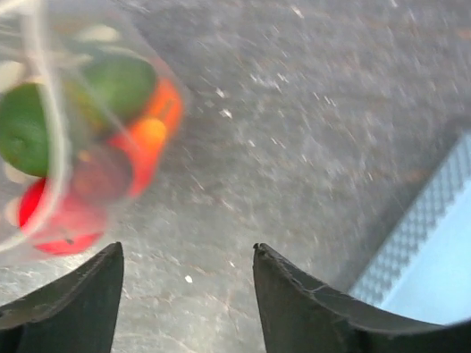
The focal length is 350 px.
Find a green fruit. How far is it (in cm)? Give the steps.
Pixel: (20, 129)
Opposite edges: (21, 85), (21, 170)
Apparent span = 170 − 85 = 85 px
Actual span ≈ 6.7 cm
Depth = focal length × actual span ÷ apparent span = 350 × 6.7 ÷ 85 = 27.6 cm
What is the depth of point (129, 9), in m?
0.409
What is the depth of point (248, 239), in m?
0.417
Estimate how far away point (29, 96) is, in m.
0.267
